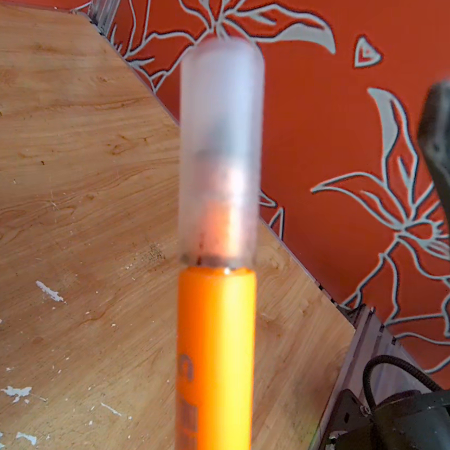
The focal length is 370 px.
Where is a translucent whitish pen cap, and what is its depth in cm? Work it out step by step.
Position in the image: (223, 65)
Edges: (180, 152), (260, 154)
Size in pixels = sqrt((260 - 180)^2 + (154 - 152)^2) = 80 px
True size: about 1.4 cm
Depth = focal length * true size / size in pixels = 370 * 1.4 / 80 = 6.5 cm
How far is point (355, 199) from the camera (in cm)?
60.9
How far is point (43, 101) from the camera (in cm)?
47.9
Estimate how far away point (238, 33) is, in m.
0.611
